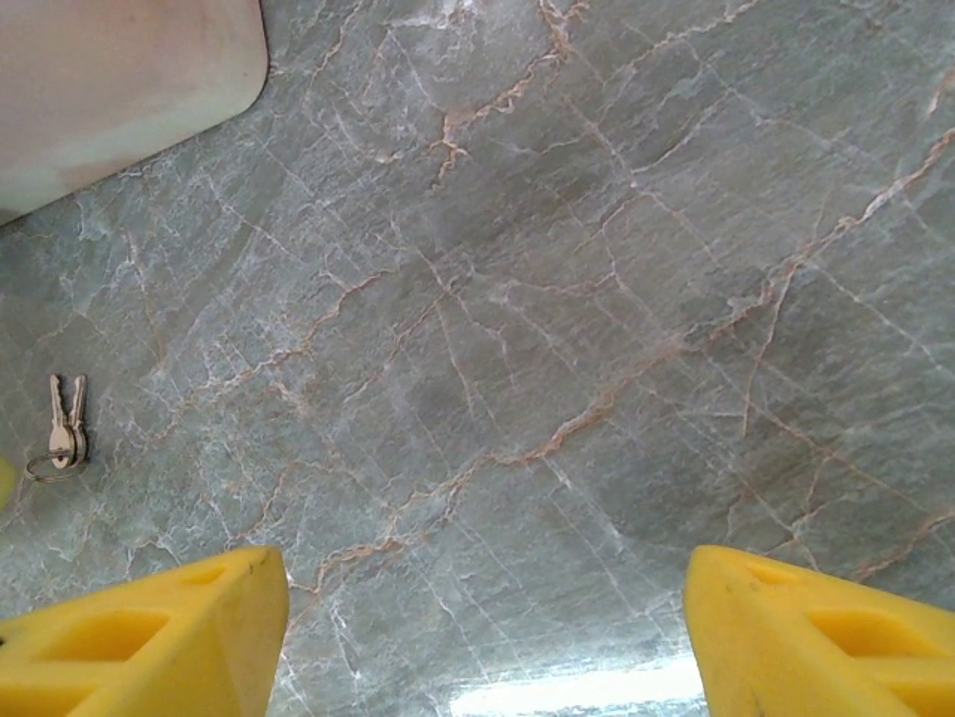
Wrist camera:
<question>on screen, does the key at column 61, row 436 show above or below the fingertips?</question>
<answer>Above.</answer>
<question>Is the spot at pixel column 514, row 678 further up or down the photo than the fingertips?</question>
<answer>Down.</answer>
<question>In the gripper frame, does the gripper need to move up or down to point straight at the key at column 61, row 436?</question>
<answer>Down.</answer>
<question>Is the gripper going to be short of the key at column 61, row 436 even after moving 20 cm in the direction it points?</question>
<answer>No.</answer>
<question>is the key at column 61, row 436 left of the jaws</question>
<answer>Yes.</answer>
